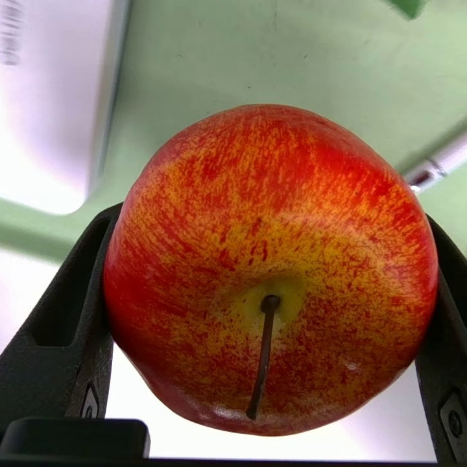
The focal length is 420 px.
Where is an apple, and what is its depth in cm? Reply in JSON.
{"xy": [272, 263], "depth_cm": 7.7}
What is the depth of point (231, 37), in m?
0.158
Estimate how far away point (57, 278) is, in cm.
9.1
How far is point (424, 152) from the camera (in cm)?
16.6
